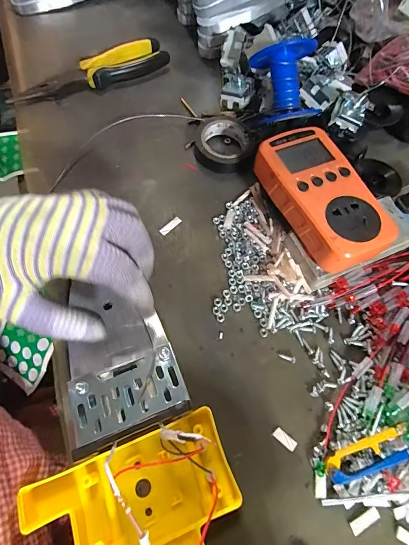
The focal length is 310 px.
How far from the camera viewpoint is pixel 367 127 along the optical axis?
13.17 inches

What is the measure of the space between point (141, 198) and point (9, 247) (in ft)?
0.550

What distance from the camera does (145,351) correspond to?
9.32 inches

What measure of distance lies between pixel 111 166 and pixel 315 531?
13.70 inches

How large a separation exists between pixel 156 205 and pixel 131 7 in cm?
35.1

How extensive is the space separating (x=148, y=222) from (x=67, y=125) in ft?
0.510

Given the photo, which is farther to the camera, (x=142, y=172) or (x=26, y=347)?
(x=142, y=172)

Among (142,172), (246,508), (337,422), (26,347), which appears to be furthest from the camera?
(142,172)

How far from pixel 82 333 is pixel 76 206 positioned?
8.0cm

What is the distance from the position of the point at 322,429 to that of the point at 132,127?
0.341 metres

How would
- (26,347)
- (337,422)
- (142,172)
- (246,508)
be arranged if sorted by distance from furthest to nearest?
(142,172), (26,347), (337,422), (246,508)

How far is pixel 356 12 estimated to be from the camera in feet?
1.171

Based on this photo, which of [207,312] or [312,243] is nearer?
[312,243]

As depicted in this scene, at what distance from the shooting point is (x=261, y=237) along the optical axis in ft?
0.968

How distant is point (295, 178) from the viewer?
25.2 centimetres

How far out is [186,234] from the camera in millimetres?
304

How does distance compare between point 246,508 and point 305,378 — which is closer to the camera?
point 246,508

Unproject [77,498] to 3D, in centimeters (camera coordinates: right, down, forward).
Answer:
(-8.3, 14.8, 21.6)

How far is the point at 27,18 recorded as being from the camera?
0.425 metres

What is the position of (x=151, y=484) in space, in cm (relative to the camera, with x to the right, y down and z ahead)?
(-3.6, 14.4, 22.2)

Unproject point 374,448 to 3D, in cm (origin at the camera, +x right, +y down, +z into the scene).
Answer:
(12.1, 12.4, 22.9)

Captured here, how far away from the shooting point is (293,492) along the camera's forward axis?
0.745 ft

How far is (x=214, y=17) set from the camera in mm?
374
